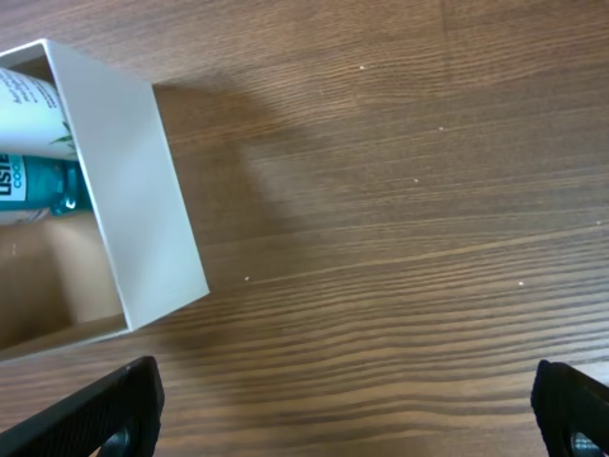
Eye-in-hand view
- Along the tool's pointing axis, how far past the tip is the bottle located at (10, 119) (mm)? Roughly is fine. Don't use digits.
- one hundred fifty-nine millimetres
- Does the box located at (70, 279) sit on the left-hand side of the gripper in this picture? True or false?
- true
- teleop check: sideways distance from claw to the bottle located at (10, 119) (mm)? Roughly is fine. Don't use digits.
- one hundred ninety-five millimetres left
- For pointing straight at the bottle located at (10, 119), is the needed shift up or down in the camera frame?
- up
